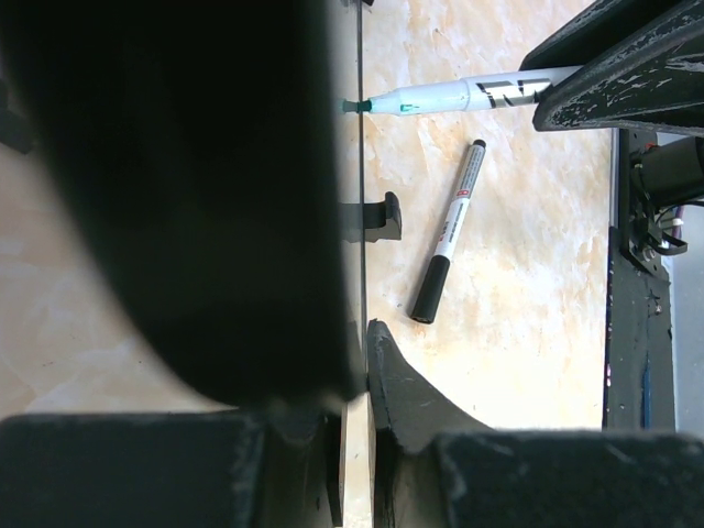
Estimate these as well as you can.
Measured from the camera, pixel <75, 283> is 16.2 centimeters away.
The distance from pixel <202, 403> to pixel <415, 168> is 17.8 centimeters.
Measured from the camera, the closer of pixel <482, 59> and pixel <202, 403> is pixel <202, 403>.
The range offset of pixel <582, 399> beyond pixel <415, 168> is 6.6 centimeters.
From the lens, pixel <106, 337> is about 16.5 centimeters away.
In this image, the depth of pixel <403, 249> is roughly 26.4 centimeters.
